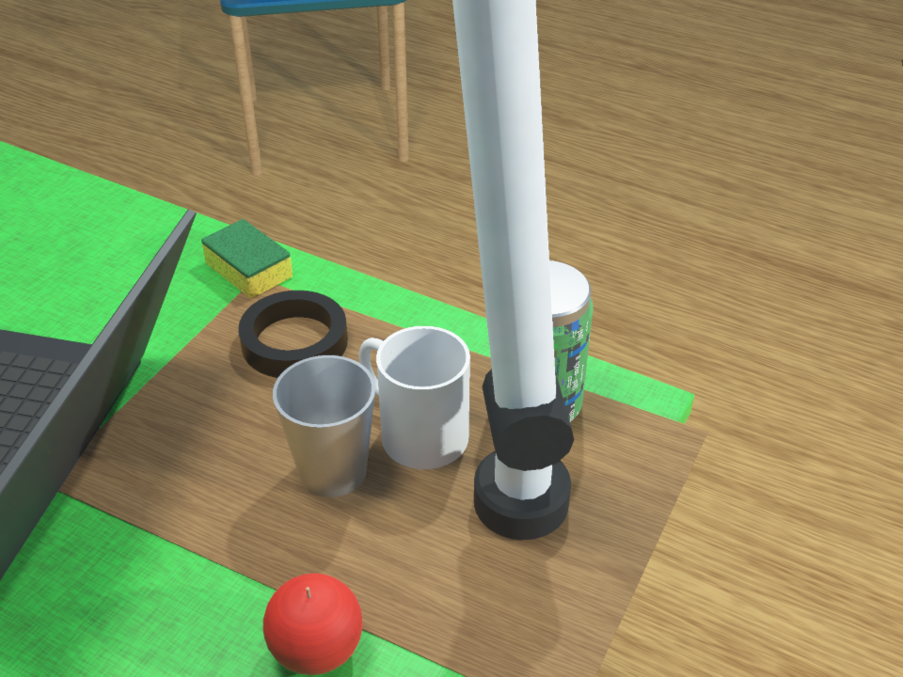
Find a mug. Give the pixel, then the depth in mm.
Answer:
(421, 412), 915 mm

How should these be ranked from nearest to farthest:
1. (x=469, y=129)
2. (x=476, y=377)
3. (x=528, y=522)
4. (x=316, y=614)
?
1. (x=469, y=129)
2. (x=316, y=614)
3. (x=528, y=522)
4. (x=476, y=377)

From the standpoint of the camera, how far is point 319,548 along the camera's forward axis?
35.37 inches

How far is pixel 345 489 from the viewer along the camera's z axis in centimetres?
93.5

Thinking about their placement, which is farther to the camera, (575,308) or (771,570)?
(771,570)

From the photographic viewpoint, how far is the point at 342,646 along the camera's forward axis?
782 millimetres

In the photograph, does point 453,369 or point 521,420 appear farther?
point 453,369

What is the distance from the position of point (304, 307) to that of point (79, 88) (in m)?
2.33

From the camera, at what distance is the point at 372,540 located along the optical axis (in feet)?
2.97

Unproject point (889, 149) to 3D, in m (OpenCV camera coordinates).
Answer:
(1.156, -0.498, 2.889)

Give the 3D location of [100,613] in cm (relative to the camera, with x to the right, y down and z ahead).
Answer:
(-27.4, 21.4, 85.3)

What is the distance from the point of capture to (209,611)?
2.804 ft

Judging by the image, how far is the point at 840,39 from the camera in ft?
11.01

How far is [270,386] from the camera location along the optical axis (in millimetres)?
1040

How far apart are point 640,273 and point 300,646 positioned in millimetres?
1846

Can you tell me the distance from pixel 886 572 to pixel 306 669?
1.40 meters

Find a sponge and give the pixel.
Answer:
[247,258]

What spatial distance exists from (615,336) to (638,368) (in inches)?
4.16

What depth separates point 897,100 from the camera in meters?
3.08
